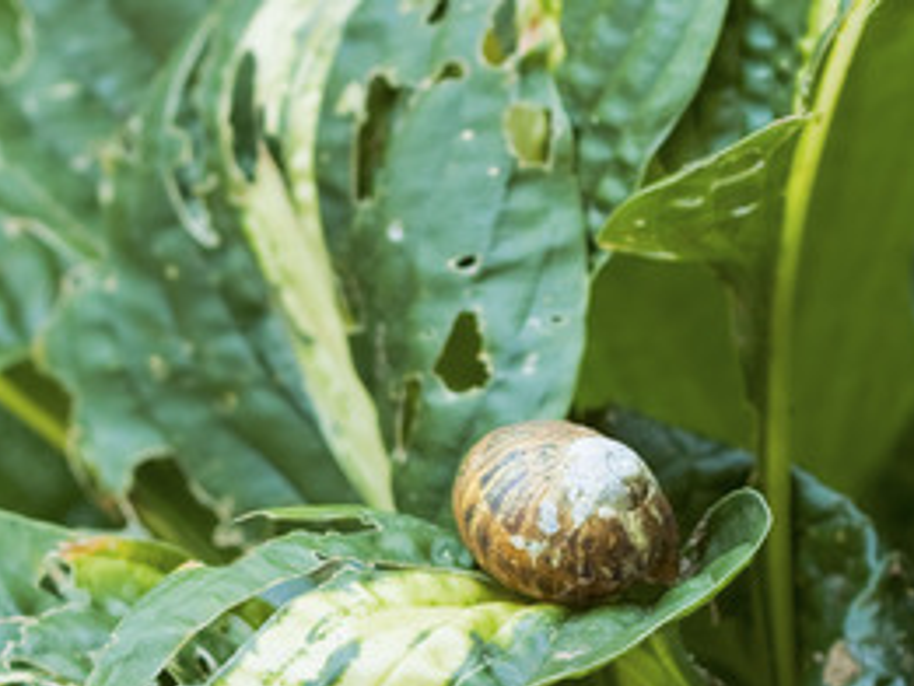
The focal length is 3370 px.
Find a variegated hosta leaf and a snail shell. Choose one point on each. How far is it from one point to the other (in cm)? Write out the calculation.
Variegated hosta leaf: at (348, 652), depth ≈ 45.4 cm
Snail shell: at (565, 512), depth ≈ 47.1 cm
Difference across the image ≈ 3.6 cm
Depth difference = 47.1 − 45.4 = 1.7 cm
Distance = √(difference across the image² + depth difference²) = √(3.6² + 1.7²) = 4.0 cm
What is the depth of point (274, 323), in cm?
57.5
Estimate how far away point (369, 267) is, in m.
0.55
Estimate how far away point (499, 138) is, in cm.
53.8
